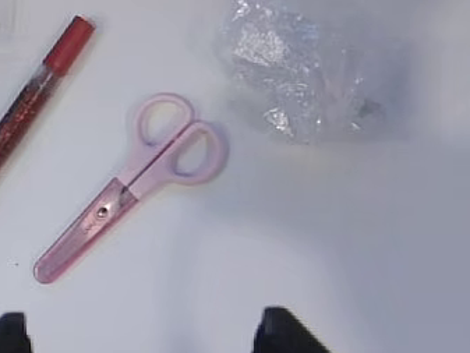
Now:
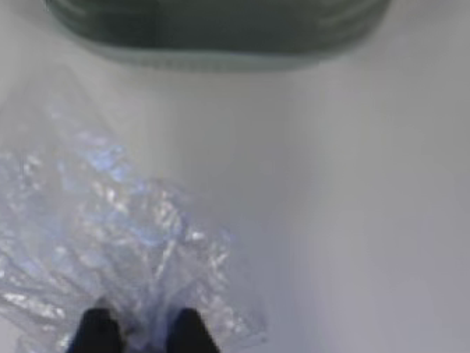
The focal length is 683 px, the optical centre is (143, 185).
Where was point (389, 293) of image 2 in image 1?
out of view
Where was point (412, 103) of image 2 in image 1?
out of view
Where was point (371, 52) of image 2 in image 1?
out of view
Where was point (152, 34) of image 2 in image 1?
out of view
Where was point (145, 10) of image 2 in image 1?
out of view
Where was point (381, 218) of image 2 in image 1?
out of view
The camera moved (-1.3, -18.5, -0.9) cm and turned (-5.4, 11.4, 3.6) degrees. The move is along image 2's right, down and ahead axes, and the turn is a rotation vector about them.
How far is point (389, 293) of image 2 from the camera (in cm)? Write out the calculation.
In image 1: out of view, so can't triangulate
Depth ≈ 36.1 cm
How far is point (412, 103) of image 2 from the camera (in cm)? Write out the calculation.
In image 1: out of view, so can't triangulate
Depth ≈ 36.2 cm
